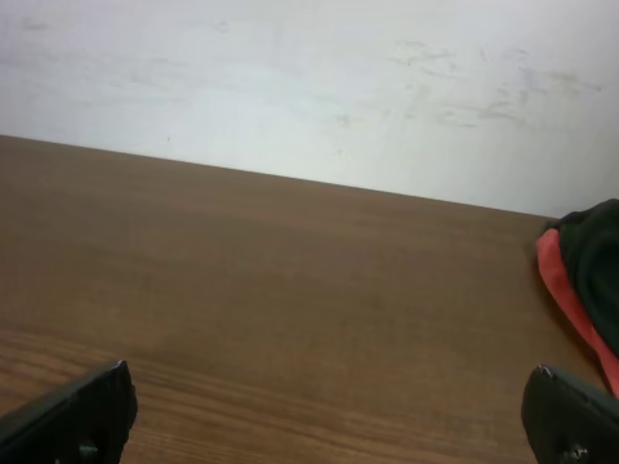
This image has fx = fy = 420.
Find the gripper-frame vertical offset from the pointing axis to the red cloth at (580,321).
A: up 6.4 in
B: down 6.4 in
B
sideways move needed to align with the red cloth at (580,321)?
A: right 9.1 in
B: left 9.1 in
A
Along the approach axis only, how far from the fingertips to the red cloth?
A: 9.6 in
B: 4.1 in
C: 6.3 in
A
